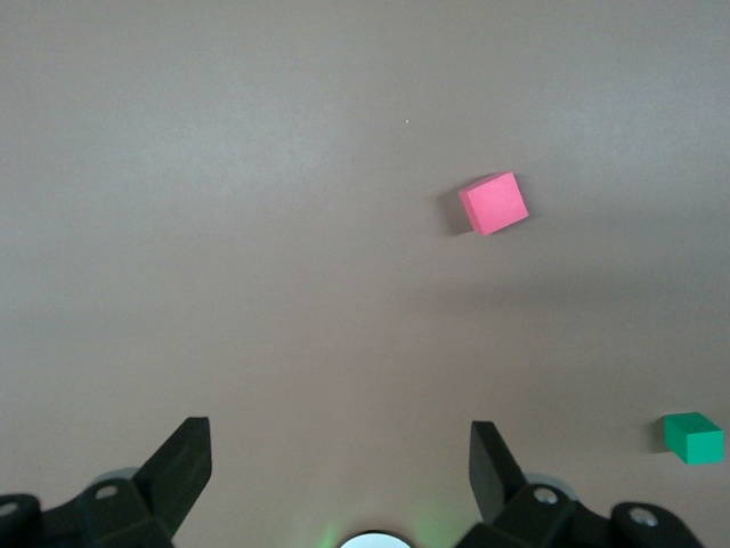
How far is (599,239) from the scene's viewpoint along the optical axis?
603 mm

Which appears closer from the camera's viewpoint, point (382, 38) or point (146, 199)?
point (382, 38)

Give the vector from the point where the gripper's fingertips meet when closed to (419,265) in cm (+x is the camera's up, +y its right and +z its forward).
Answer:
(8.1, 8.1, 45.4)

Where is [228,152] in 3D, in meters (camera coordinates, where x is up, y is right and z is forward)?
(0.170, -0.188, 0.593)

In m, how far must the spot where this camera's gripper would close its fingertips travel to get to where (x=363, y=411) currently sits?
0.525

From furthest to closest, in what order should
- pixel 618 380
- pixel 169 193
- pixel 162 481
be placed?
pixel 618 380
pixel 169 193
pixel 162 481

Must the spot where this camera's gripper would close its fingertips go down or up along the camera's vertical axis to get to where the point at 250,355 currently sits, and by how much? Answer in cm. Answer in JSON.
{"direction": "down", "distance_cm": 5.2}

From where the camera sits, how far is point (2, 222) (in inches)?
24.52

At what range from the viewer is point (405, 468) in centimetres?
69.1

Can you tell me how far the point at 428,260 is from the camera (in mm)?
617

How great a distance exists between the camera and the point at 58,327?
2.151ft

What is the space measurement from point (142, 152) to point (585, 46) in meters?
0.594

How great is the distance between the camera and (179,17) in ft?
1.830

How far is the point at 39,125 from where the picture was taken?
0.592 meters

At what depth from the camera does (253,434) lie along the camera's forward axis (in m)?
0.685

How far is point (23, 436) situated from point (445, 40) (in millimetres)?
862

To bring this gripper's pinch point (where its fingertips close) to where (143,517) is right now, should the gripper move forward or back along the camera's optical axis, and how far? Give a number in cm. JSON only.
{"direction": "back", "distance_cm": 6.7}

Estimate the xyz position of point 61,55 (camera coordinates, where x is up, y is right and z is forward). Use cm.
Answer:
(29.1, -40.1, 57.2)

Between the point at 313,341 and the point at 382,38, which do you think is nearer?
the point at 382,38

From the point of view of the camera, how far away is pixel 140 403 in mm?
680

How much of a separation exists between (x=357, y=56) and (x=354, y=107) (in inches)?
2.46

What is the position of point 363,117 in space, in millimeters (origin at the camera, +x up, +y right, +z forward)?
(212, -7, 577)

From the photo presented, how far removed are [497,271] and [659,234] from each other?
22.4 centimetres

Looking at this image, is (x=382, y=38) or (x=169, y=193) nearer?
(x=382, y=38)

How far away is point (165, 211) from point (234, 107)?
17.2 centimetres

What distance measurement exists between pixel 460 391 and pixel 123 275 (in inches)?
20.48

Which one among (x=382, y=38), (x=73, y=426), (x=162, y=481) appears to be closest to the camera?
(x=162, y=481)
